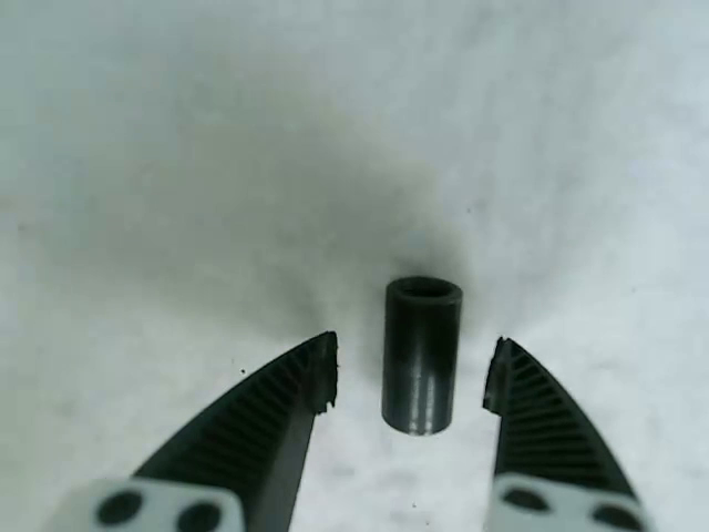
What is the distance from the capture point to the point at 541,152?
0.390ft

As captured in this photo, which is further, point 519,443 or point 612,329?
point 612,329

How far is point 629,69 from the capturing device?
0.377 ft

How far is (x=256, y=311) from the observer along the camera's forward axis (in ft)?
0.408

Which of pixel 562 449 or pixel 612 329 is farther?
pixel 612 329

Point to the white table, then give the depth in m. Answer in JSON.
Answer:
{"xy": [167, 133], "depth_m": 0.109}

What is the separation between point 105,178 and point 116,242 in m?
0.015

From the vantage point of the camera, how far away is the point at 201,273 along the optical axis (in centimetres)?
12.0

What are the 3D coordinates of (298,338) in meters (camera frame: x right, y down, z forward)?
(-0.017, 0.019, 0.128)

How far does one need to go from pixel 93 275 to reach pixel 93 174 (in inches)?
0.94

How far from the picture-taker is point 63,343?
0.122 meters

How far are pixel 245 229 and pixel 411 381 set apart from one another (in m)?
0.053

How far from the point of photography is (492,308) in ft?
0.429

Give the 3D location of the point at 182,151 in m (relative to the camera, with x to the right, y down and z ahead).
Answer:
(-0.040, -0.025, 0.111)

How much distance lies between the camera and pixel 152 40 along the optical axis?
0.337ft

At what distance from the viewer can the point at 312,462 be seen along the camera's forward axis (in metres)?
0.139
